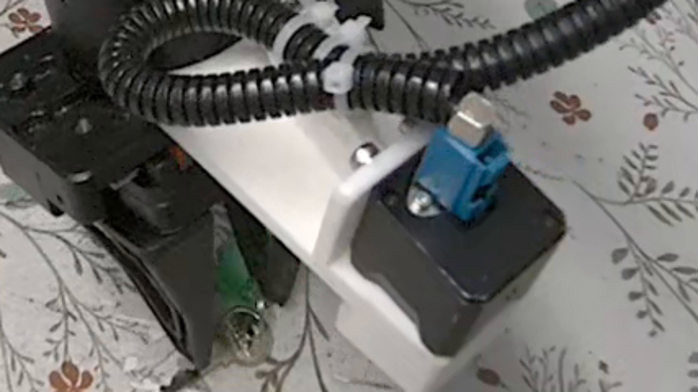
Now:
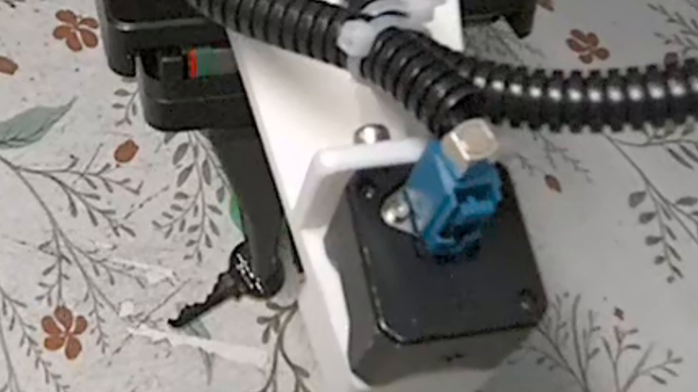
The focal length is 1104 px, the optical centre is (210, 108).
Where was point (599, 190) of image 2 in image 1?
[582, 246]
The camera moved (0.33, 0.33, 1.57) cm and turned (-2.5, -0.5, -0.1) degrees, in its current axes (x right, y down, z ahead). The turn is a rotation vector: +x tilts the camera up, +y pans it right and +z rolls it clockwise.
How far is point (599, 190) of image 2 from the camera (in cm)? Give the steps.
Match in image 1: (582, 246)
Lens distortion: small, but non-square pixels can throw off triangulation
Depth by eye: about 39.1 cm
